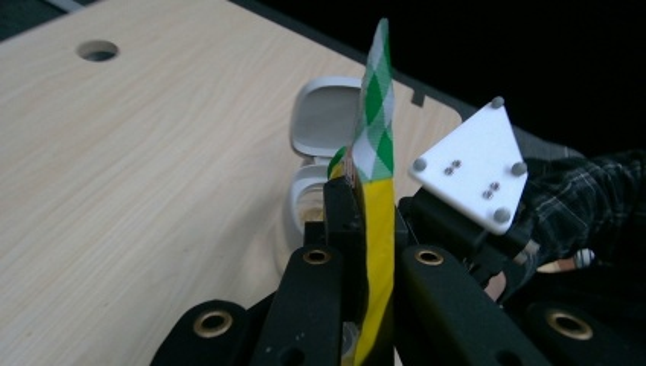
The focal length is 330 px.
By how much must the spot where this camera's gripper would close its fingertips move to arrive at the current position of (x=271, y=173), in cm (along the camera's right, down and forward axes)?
(-7.2, -2.0, 29.1)

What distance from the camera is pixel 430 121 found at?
54.3 centimetres

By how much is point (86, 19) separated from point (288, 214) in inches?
18.47

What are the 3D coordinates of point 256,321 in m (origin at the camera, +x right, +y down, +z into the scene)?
(-0.013, 0.027, 0.065)

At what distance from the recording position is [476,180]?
157 mm

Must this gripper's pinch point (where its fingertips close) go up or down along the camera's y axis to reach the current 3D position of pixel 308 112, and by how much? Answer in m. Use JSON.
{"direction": "up", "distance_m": 0.064}

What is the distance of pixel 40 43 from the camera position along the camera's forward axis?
0.435 meters

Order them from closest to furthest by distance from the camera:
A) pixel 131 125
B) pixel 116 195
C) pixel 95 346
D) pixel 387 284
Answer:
pixel 387 284
pixel 95 346
pixel 116 195
pixel 131 125

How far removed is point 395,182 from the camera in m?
0.445

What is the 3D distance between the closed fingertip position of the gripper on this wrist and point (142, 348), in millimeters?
256

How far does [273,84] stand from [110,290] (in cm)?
34.2

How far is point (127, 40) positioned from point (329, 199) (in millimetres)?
525

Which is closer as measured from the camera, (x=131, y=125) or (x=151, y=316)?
(x=151, y=316)

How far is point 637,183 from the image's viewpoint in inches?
13.17

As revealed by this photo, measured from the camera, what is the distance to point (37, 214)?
310 millimetres

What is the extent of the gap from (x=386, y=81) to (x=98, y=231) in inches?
13.39

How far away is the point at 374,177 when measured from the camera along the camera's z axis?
7.0 centimetres

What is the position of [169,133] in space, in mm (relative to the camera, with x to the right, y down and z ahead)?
(-187, -61, 402)

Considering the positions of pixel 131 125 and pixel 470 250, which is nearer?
pixel 470 250

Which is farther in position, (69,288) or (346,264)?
(69,288)

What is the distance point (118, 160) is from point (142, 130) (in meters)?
0.051

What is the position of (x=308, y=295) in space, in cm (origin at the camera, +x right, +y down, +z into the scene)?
(-0.3, 2.1, 6.3)

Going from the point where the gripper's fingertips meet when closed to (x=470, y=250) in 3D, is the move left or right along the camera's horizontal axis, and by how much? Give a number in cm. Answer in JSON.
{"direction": "right", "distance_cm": 6.5}

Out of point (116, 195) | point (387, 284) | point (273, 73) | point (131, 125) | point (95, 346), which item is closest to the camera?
point (387, 284)

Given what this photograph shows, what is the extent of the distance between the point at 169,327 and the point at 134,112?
0.265 meters

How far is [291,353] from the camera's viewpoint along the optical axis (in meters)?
0.050

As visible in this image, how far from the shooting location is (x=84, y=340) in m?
0.262
